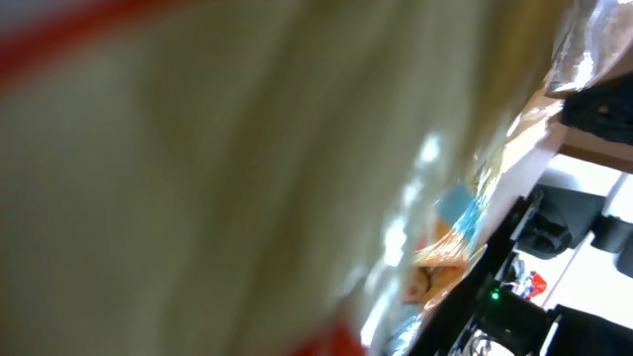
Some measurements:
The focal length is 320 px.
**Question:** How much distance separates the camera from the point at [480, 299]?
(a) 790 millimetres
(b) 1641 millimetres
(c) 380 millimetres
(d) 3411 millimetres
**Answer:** (c)

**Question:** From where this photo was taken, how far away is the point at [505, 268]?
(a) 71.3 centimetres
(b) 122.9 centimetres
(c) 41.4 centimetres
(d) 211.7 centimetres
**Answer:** (c)

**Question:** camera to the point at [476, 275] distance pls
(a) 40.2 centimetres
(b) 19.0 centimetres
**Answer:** (a)

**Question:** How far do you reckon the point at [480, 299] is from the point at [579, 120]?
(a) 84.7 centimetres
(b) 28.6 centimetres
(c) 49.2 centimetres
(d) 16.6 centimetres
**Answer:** (b)

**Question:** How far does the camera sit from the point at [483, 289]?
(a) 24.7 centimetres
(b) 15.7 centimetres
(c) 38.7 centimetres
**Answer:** (c)

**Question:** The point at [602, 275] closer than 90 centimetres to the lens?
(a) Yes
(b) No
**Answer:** (b)

